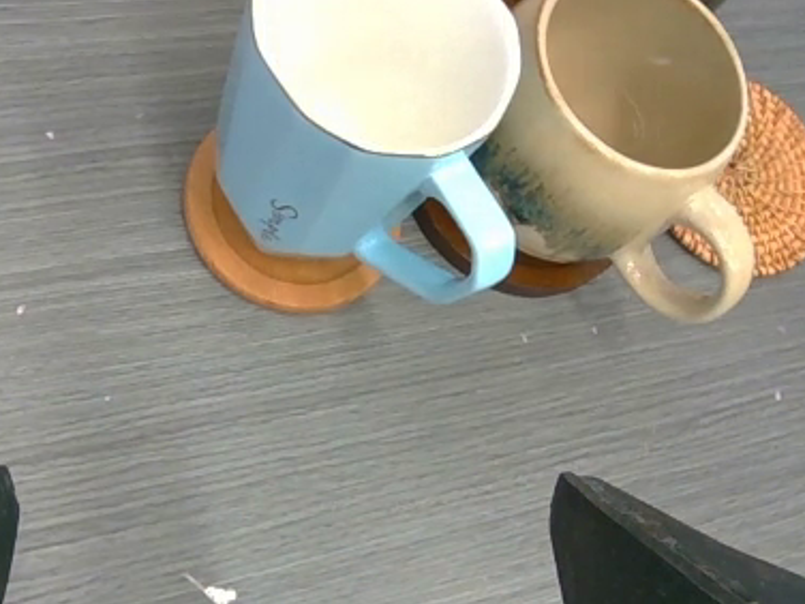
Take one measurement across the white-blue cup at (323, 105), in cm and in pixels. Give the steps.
True size ≈ 8.5 cm
Edge pixels: (224, 103), (504, 109)
Apparent size = sqrt((504 - 224)^2 + (109 - 103)^2) = 280 px
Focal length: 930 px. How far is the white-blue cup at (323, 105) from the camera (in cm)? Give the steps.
Distance from the camera = focal length * true size / apparent size = 930 * 8.5 / 280 = 28.2 cm
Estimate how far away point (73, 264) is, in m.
0.350
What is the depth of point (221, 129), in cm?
31.4
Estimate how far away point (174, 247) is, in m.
0.362
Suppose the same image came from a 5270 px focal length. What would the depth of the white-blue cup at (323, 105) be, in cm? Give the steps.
Distance from the camera = focal length * true size / apparent size = 5270 * 8.5 / 280 = 160.0 cm
